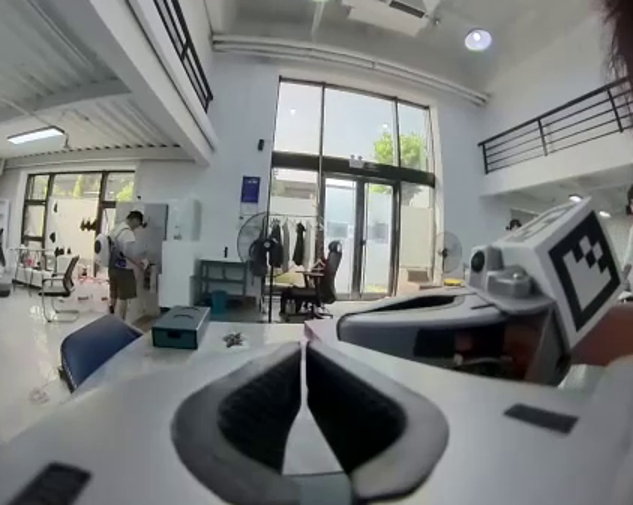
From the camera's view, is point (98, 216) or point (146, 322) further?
point (98, 216)

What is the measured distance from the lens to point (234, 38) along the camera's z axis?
2.784 meters

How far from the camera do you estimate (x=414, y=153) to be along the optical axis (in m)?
4.255

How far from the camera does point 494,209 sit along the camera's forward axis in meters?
4.276

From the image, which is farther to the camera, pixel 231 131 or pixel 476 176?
pixel 476 176

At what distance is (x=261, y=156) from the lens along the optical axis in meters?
3.450

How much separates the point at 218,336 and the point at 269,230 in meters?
2.879

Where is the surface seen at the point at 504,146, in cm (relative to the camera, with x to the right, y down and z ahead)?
(398.2, -211.9, 367.6)

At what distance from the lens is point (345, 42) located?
319.5 cm

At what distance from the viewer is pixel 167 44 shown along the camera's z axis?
1.208 metres

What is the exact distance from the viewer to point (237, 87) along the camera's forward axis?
3258 mm

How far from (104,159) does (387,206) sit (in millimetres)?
5297

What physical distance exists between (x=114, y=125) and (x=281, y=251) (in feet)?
10.137

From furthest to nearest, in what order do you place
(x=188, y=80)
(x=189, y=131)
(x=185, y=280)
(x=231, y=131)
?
1. (x=231, y=131)
2. (x=185, y=280)
3. (x=189, y=131)
4. (x=188, y=80)

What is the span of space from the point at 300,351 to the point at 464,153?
18.361 ft

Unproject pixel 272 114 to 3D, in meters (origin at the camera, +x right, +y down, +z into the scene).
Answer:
(-0.748, -2.390, 3.436)

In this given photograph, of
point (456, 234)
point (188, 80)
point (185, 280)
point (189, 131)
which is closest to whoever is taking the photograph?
point (188, 80)

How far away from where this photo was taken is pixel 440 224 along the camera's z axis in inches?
162.55

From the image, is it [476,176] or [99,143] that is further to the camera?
[476,176]

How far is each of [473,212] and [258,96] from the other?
4.761 meters

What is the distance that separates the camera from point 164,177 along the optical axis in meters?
3.130

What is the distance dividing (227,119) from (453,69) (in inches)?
197.34

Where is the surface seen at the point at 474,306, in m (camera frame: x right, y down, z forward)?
(0.100, 0.035, 0.127)
